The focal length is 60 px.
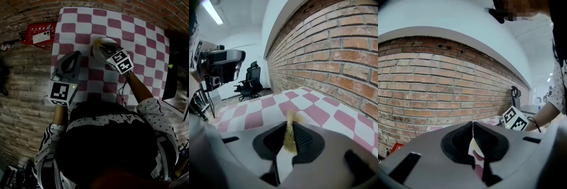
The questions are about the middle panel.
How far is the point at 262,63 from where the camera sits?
2.23 meters

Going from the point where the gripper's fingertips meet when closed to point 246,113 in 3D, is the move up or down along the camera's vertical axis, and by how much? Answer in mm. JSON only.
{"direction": "down", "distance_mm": 22}

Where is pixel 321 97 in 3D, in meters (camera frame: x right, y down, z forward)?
(0.200, 0.015, 0.257)

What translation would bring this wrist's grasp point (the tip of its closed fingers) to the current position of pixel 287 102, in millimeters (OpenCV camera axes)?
(10, -18, 148)

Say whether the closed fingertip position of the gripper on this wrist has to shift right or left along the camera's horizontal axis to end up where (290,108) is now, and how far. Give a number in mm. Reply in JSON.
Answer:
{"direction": "right", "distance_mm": 20}

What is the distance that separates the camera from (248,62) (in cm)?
206.1

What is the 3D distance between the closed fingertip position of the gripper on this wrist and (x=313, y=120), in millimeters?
98

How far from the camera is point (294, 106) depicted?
8.62 inches

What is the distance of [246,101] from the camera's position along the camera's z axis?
295 millimetres

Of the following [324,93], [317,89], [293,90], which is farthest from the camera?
[293,90]

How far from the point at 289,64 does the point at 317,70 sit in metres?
0.37

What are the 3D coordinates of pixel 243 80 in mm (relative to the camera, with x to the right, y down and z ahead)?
(-1323, -452, 1624)

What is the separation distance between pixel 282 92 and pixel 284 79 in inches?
19.16

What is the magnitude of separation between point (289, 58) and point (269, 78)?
188.0 cm

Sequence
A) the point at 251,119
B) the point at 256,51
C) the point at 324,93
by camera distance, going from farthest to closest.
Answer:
1. the point at 256,51
2. the point at 324,93
3. the point at 251,119

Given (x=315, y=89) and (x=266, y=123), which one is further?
(x=315, y=89)

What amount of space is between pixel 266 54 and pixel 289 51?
1.61 m

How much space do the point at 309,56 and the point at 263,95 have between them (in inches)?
80.54

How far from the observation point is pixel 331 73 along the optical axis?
208 millimetres

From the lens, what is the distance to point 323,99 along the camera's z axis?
0.24 m

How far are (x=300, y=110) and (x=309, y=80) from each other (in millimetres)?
267

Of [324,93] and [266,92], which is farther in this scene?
[266,92]

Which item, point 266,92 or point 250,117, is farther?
point 266,92

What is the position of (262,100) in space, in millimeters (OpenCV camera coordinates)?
(-109, 34, 287)

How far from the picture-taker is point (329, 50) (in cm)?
17.0

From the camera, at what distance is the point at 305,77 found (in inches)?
15.45

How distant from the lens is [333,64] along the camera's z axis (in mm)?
180
